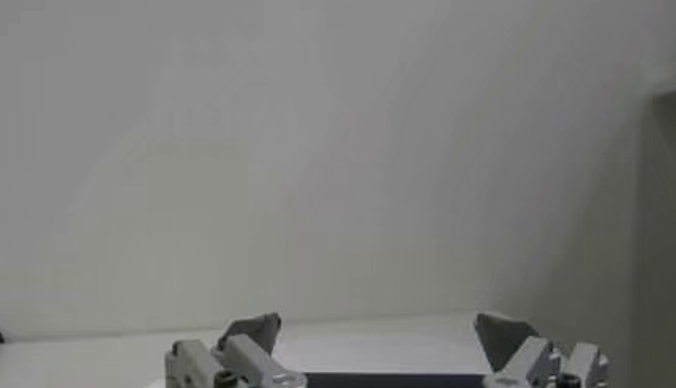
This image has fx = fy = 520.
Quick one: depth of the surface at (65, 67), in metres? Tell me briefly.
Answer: The z-distance from the camera to the surface at (65, 67) is 0.634m.
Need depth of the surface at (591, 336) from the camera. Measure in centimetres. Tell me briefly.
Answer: The depth of the surface at (591, 336) is 71.2cm.
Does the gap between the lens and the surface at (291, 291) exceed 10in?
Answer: Yes.
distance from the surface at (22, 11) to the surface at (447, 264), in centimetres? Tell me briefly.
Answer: The estimated distance from the surface at (447, 264) to the surface at (22, 11) is 61.1cm.
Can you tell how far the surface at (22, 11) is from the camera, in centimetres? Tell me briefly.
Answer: In camera coordinates, the surface at (22, 11) has a depth of 62.7cm.
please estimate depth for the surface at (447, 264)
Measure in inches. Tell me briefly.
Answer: The surface at (447, 264) has a depth from the camera of 27.1in.
